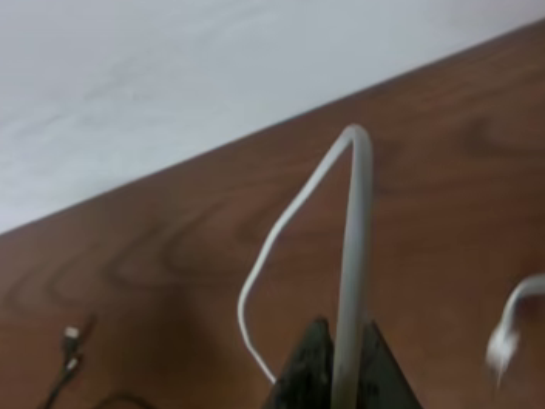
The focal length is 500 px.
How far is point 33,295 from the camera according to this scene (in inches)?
26.83

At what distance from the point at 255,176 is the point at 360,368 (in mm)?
442

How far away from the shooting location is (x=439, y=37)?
392 millimetres

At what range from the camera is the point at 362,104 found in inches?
17.94

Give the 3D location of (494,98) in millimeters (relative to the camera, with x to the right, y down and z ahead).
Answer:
(178, -85, 380)

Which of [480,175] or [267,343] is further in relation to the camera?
[267,343]

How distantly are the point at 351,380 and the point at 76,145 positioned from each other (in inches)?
20.48

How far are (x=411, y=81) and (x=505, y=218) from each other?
0.496 feet

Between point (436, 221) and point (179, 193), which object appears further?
point (179, 193)

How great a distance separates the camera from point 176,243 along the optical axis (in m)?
0.551

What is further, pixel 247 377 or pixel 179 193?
pixel 179 193

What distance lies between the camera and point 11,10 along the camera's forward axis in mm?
358

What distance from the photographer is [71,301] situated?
63.0cm

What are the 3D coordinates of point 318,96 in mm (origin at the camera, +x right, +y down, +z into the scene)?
(45, -102, 467)

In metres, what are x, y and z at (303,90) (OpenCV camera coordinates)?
(0.030, -0.106, 0.458)

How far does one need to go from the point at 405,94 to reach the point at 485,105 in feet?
0.241

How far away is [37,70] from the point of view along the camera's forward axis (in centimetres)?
42.1

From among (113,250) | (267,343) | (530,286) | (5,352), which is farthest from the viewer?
(5,352)

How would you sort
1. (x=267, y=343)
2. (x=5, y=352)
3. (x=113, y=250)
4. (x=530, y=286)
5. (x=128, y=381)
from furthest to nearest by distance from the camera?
(x=5, y=352)
(x=113, y=250)
(x=128, y=381)
(x=267, y=343)
(x=530, y=286)

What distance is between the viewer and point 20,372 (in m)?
0.649

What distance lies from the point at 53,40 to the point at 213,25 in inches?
4.77

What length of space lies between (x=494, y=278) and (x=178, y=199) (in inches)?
13.71

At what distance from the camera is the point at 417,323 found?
372 millimetres
